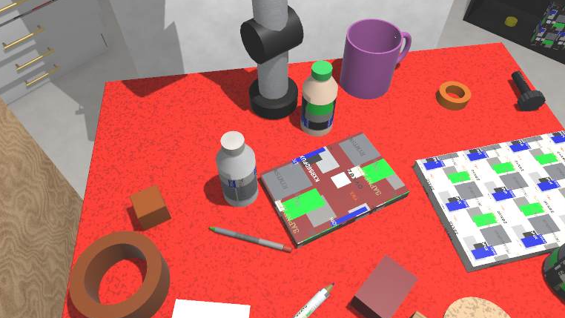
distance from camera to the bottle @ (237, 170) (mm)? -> 522 millimeters
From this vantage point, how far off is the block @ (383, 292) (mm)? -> 487 millimeters
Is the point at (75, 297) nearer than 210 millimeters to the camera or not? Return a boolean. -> false
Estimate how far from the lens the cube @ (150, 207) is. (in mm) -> 551 millimeters
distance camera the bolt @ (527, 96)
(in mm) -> 680 millimeters
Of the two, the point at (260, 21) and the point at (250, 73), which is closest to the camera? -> the point at (260, 21)
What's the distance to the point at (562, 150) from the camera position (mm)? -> 630 millimeters
